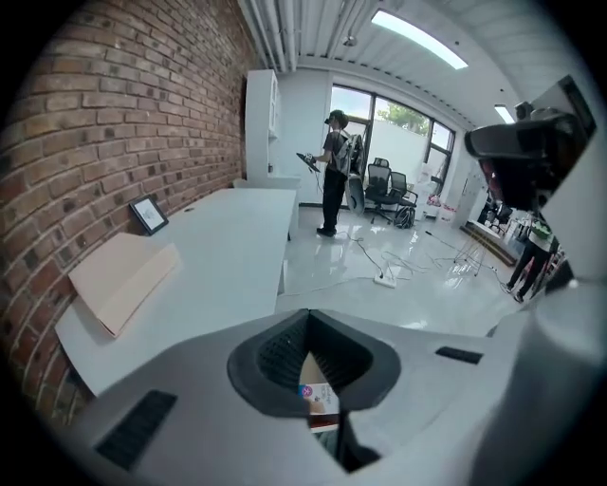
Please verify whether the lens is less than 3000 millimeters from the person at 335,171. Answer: yep
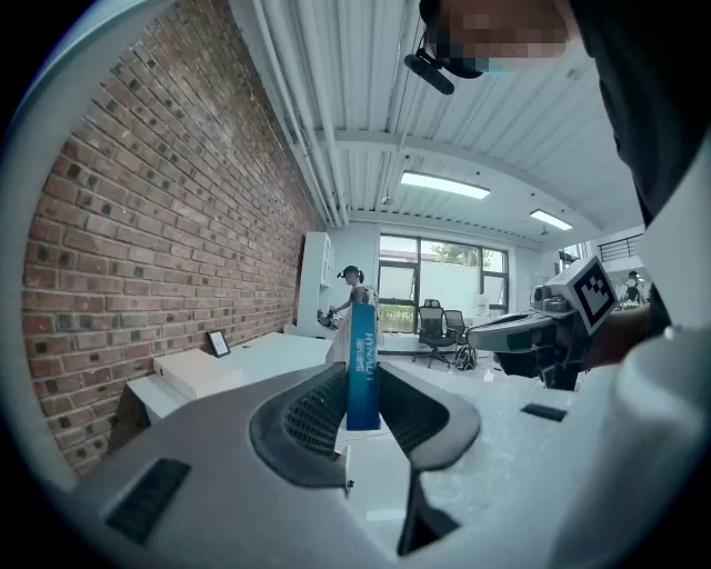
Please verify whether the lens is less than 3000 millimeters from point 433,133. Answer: yep
